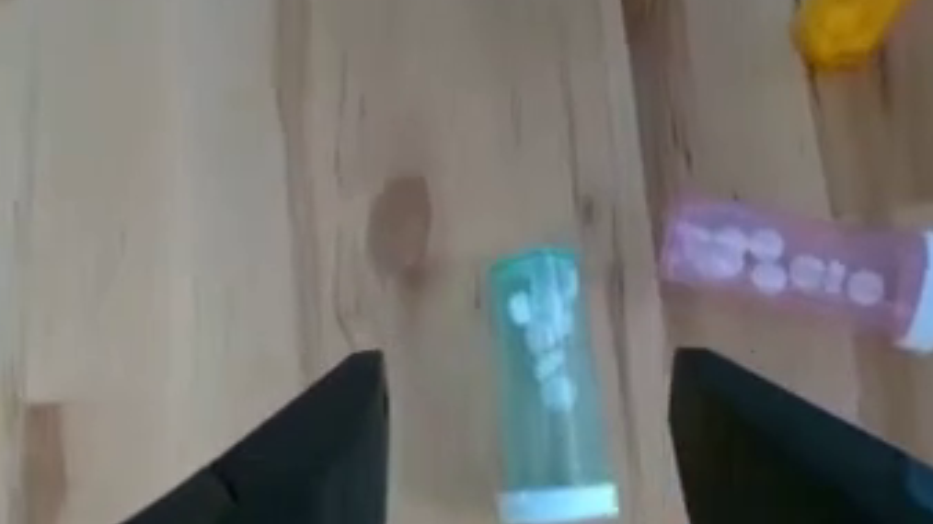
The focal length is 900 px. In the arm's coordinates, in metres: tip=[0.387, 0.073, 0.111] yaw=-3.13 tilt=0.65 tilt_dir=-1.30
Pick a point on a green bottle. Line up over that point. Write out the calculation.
Green bottle: at (539, 393)
Spot straight below the gripper: (592, 426)
Error right in the picture ≈ -0.012 m
Error up in the picture ≈ 0.008 m
Picture right, in the arm's axes = (cos(yaw), sin(yaw)) = (cos(-3.13), sin(-3.13)) = (-1.000, -0.012)
Picture up, in the arm's axes = (-sin(yaw), cos(yaw)) = (0.012, -1.000)
Move = error right * picture right + error up * picture up = -0.012 * (-1.000, -0.012) + 0.008 * (0.012, -1.000) = (0.012, -0.008) m
New position = tip + move = (0.387, 0.073) + (0.012, -0.008) = (0.399, 0.065) m
Distance to move = sqrt(0.012^2 + (-0.008)^2) = 0.014 m
Lined up before the move (within 0.02 m)? 0.014 < 0.02, so yes
